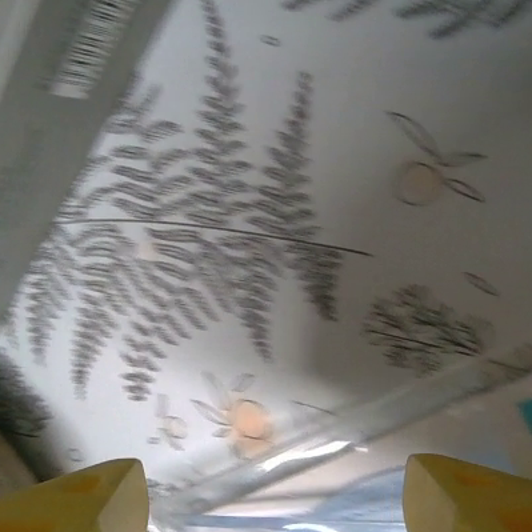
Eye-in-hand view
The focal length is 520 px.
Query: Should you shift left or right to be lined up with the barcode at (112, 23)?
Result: Left, that's it.
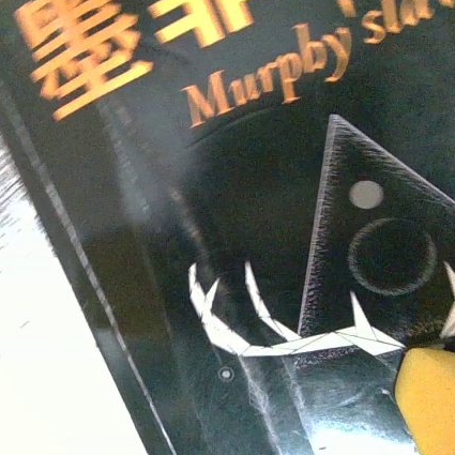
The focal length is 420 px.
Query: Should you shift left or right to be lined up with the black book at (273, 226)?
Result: Right, that's it.
